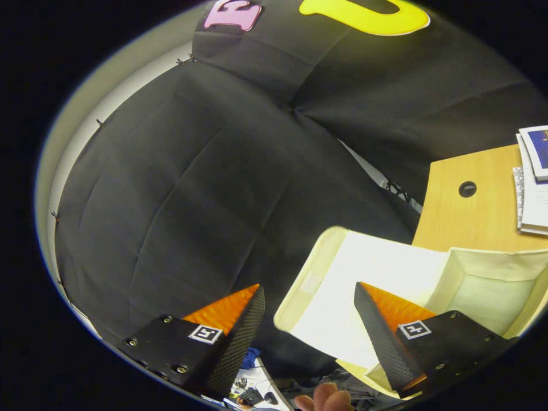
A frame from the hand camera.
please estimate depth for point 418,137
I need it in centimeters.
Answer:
46.1 centimeters
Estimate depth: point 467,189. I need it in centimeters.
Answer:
30.4 centimeters
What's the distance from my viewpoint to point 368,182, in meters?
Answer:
0.764 meters
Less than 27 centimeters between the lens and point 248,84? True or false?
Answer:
false
